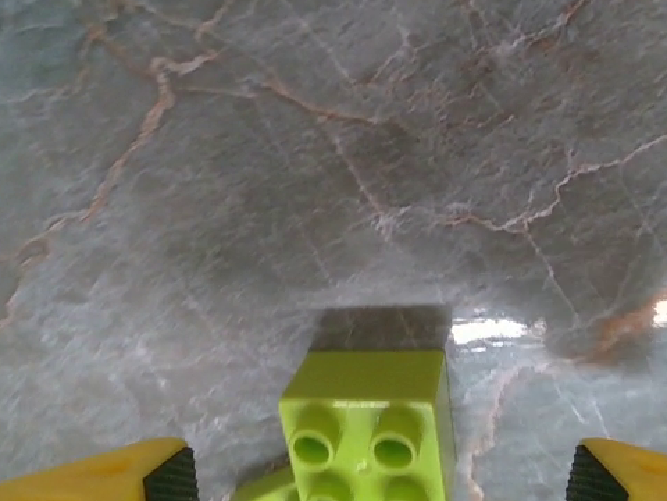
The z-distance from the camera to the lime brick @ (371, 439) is 101 mm.
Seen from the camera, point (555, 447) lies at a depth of 116 mm.
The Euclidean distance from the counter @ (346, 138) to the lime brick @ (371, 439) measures 57 mm.
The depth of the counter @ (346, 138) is 105 mm.
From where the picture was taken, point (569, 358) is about 108 mm away.
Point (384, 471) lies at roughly 102 mm from the camera.
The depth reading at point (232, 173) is 115 mm.
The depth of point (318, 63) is 102 mm.
